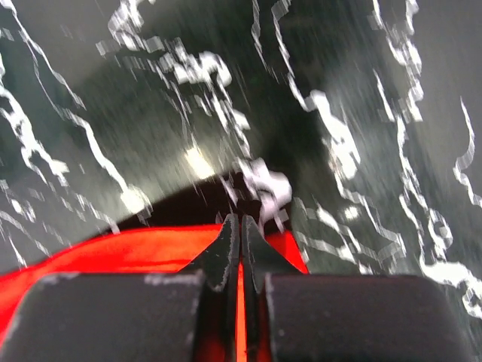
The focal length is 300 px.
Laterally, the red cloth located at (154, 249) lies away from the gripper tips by 6.3 cm to the left.
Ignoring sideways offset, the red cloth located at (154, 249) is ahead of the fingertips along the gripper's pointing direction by 2.1 cm.
